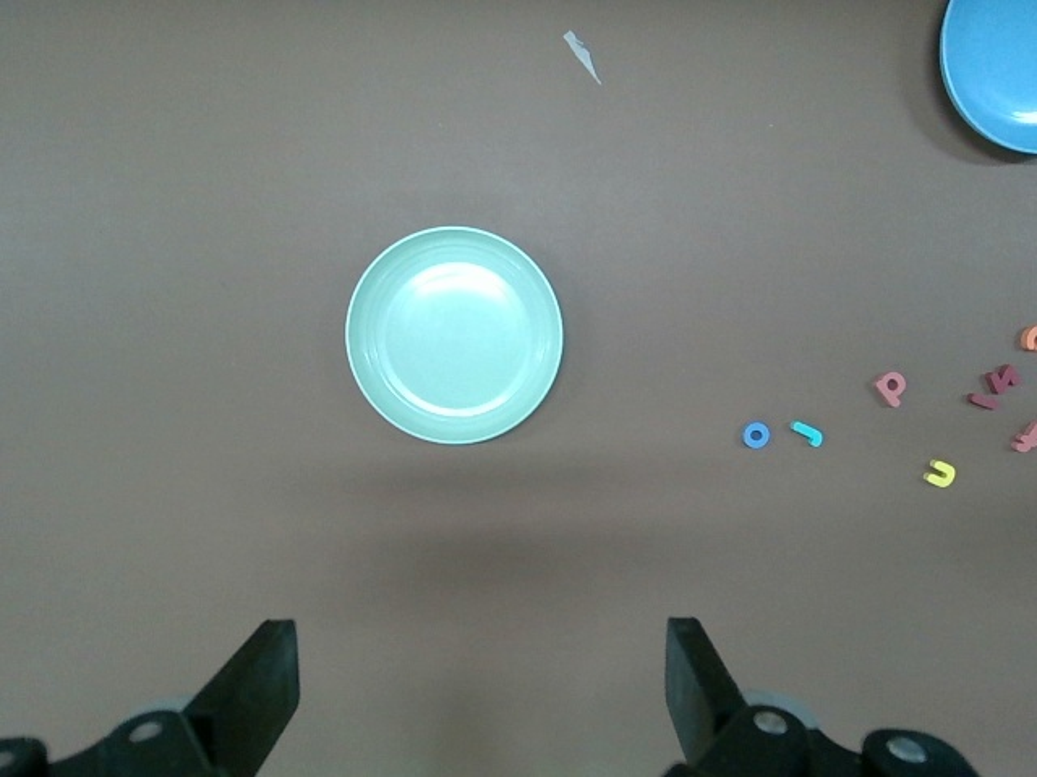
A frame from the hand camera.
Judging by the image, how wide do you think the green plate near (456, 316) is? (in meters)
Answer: Maybe 0.197 m.
